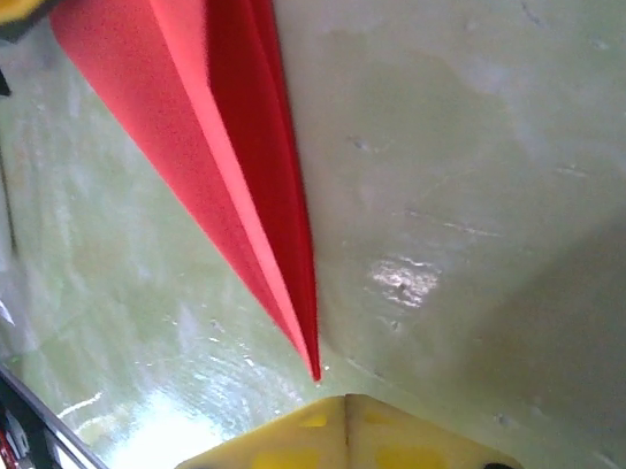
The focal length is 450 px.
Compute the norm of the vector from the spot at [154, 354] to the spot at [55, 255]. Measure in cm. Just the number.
7.9
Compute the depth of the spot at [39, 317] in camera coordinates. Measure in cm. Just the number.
24.6
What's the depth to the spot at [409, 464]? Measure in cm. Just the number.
6.6
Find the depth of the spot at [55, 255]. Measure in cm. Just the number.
20.5
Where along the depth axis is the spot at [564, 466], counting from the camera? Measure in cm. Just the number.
7.1
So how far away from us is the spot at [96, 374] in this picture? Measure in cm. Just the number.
21.1
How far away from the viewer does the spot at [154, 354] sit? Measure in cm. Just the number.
16.3
